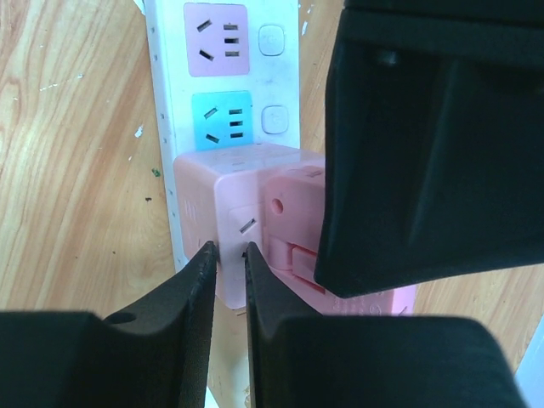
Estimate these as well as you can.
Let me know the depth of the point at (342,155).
Roughly 0.093 meters

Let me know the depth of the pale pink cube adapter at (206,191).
Roughly 0.145 meters

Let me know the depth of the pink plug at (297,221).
Roughly 0.135 meters

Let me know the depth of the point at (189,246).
Roughly 0.181 meters

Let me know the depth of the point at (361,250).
Roughly 0.103 meters

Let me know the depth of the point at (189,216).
Roughly 0.170 meters

